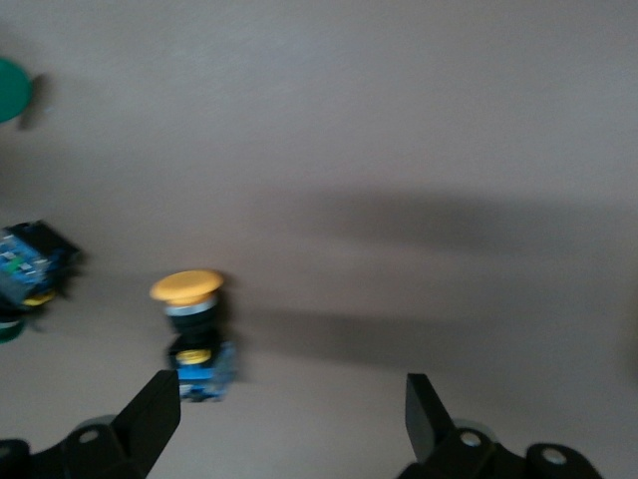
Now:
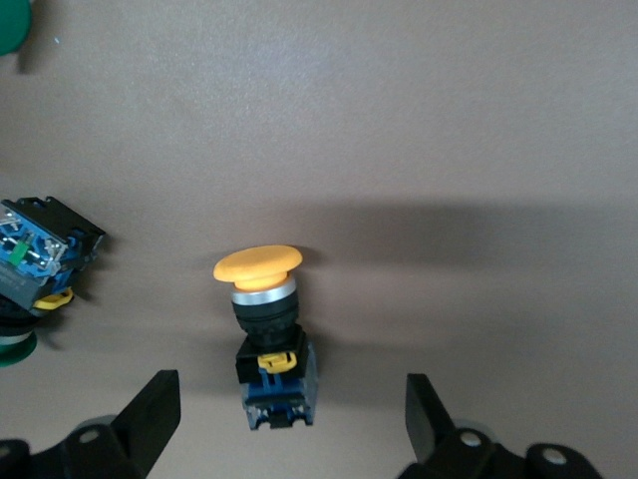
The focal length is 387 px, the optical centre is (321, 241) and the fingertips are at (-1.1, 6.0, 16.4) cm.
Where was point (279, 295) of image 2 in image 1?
[199, 310]
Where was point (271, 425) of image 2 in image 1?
[192, 400]
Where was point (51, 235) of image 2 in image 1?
[37, 254]
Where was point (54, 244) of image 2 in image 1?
[39, 261]
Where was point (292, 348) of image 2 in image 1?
[210, 346]
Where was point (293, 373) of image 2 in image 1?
[205, 365]
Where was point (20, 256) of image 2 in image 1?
[13, 268]
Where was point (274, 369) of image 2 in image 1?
[190, 361]
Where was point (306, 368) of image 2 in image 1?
[216, 361]
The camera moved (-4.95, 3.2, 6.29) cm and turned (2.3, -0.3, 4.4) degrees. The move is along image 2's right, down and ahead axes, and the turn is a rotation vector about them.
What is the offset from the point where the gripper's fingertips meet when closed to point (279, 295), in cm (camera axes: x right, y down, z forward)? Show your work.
Same point in image 1: (199, 310)
Lens distortion: small
Corrected for the turn = (199, 310) rotated by (-2.3, 0.3, -4.4) degrees = (206, 335)
Shift in x = 206 − 279 = -73 px
Pixels from centre = 206 − 321 = -115 px
Depth = (focal length × move right − pixels from centre × move ahead) ÷ shift = (387 × (-4.95) − (-115) × 6.29) ÷ (-73) = (-1915.65 − (-723.35)) ÷ (-73) = -1192.3 ÷ (-73) = 16.3 cm
Right of the camera = (x − centre x) × depth ÷ focal length = (279 − 321) × 16.3 ÷ 387 = -1.8 cm
Down from the camera = (y − centre y) × depth ÷ focal length = (295 − 241) × 16.3 ÷ 387 = 2.3 cm
Offset = (right, down, depth) − fingertips = (-1.8, 2.3, 16.3) − (-1.1, 6.0, 16.4) = (-0.7, -3.7, -0.1) cm
Is that point where the fingertips would close? no
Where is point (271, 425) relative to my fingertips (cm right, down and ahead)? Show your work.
Same point in image 1: (192, 400)
Lens distortion: small
Corrected for the turn = (192, 400) rotated by (-2.3, 0.3, -4.4) degrees = (205, 428)
Shift in x = 205 − 271 = -66 px
Pixels from centre = 205 − 321 = -116 px
Depth = (focal length × move right − pixels from centre × move ahead) ÷ shift = (387 × (-4.95) − (-116) × 6.29) ÷ (-66) = (-1915.65 − (-729.64)) ÷ (-66) = -1186.01 ÷ (-66) = 18.0 cm
Right of the camera = (x − centre x) × depth ÷ focal length = (271 − 321) × 18.0 ÷ 387 = -2.3 cm
Down from the camera = (y − centre y) × depth ÷ focal length = (425 − 241) × 18.0 ÷ 387 = 8.6 cm
Offset = (right, down, depth) − fingertips = (-2.3, 8.6, 18.0) − (-1.1, 6.0, 16.4) = (-1.2, 2.6, 1.6) cm
Is that point where the fingertips would close? no
